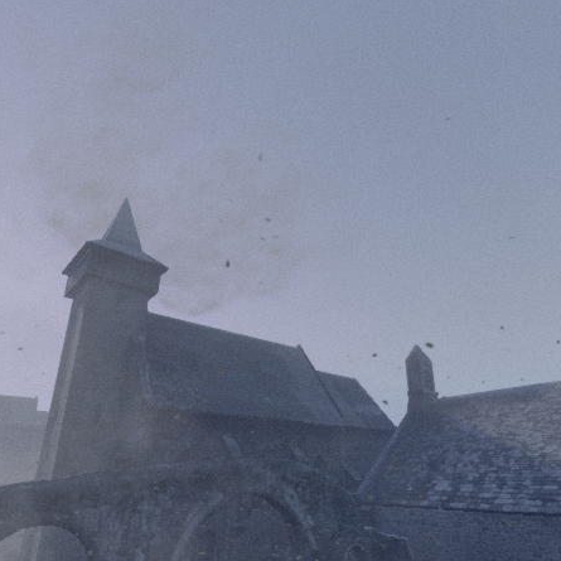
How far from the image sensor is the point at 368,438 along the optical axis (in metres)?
26.7

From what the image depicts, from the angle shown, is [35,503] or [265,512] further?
[265,512]

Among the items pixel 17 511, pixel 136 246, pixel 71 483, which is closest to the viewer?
pixel 17 511

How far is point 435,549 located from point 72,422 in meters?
17.8

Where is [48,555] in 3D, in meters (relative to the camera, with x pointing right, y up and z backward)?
(-9.29, -11.15, -15.53)

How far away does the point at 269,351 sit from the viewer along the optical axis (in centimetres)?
2798

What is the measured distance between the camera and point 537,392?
21.6m

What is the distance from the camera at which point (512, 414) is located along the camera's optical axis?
21.0 meters

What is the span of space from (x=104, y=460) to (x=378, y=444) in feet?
58.6

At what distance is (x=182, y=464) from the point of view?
1415 cm

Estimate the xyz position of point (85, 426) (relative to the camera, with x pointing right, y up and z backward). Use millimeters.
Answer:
(-8887, -6845, -18211)

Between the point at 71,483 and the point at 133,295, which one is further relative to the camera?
the point at 133,295

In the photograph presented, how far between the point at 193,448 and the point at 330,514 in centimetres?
697

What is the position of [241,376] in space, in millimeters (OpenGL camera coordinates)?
(-2283, -5900, -23556)

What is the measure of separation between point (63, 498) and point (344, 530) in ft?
37.2

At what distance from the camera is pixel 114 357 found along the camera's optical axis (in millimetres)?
20264

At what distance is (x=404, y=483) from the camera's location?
20718 millimetres

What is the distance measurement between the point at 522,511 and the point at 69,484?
17.0m

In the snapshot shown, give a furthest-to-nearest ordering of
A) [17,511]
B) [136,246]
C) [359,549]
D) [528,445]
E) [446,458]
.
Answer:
[136,246], [446,458], [528,445], [359,549], [17,511]

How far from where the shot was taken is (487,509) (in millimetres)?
16263

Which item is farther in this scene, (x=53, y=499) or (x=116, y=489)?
(x=116, y=489)

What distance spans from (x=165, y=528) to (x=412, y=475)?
14.0 metres

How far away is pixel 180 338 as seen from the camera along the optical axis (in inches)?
931
